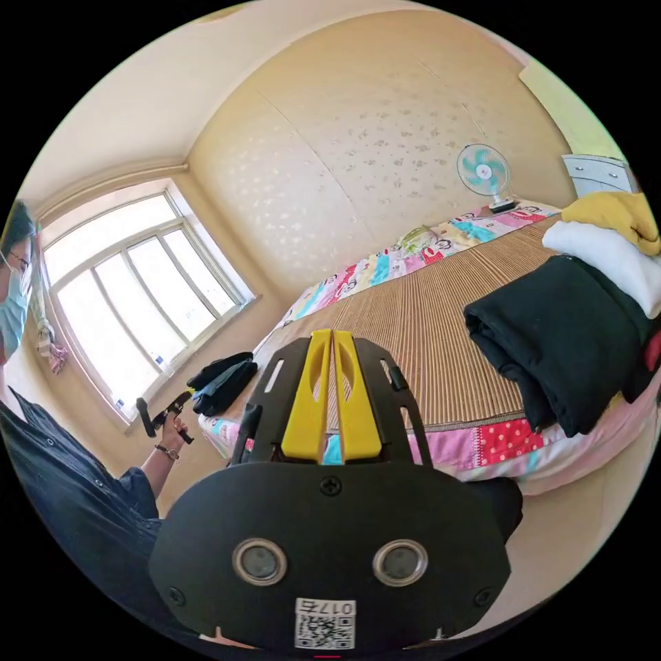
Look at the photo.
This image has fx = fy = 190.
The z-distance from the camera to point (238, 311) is 203.5 centimetres.
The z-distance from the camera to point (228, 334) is 185.6 centimetres.
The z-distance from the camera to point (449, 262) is 80.1 centimetres.
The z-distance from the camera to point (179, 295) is 170.5 centimetres.
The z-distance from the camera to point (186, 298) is 176.8 centimetres.
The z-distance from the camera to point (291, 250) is 204.5 centimetres.
